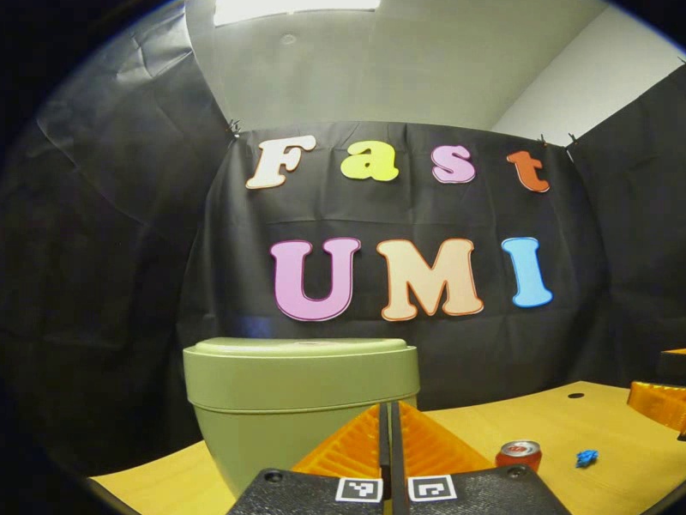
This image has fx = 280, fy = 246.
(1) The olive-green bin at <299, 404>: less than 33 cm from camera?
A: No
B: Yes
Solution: B: Yes
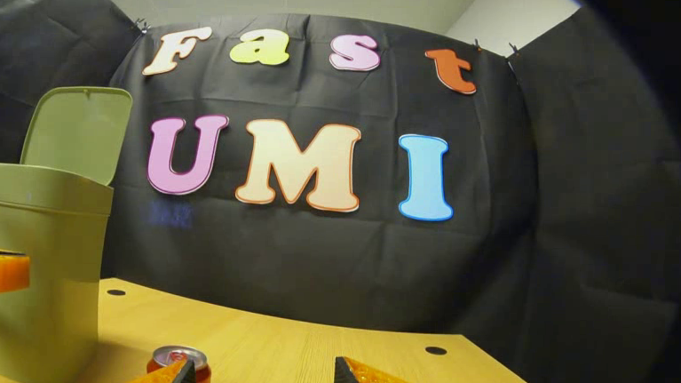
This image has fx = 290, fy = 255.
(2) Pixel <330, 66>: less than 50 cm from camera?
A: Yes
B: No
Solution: B: No
